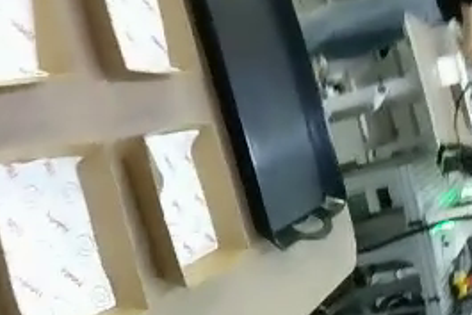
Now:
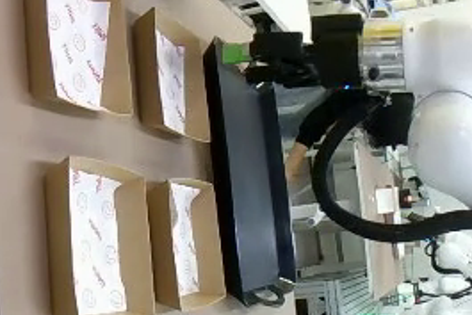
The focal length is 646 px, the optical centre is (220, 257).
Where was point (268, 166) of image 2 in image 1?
[291, 69]
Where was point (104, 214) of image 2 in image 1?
[66, 199]
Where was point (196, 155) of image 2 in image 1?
[194, 85]
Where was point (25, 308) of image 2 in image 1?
out of view
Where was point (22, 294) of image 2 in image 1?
out of view
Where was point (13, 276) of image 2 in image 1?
out of view
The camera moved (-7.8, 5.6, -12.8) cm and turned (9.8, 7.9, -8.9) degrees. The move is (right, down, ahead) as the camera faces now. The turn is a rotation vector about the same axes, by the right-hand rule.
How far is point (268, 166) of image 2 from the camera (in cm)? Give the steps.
Same point in image 1: (291, 69)
Lens distortion: too large to triangulate
Depth ≈ 110.7 cm
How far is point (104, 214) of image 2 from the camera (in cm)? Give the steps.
Same point in image 1: (66, 199)
Lens distortion: small
With the camera's turn undone = (66, 199) rotated by (-9.8, -7.9, 8.9) degrees = (-28, 278)
Shift in x = -28 - 104 = -132 px
Pixels from centre = -28 - 220 = -248 px
Depth = (focal length × move right - pixels from centre × move ahead) / shift = (646 × (-7.8) - (-248) × (-12.8)) / (-132) = (-5038.8 - 3174.4) / (-132) = -8213.2 / (-132) = 62.2 cm
